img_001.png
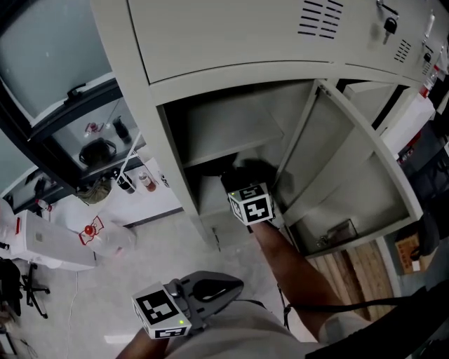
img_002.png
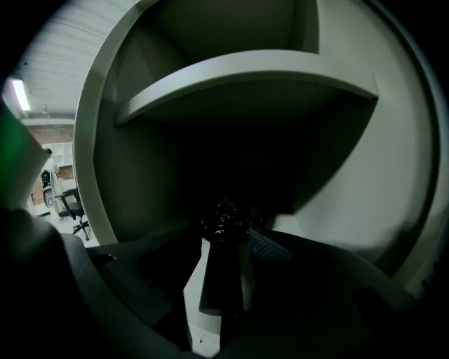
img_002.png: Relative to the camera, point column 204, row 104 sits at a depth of 104 millimetres.
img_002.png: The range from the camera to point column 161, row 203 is 191 millimetres.
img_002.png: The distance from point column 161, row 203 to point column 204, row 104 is 191 millimetres.
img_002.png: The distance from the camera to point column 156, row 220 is 179 millimetres.
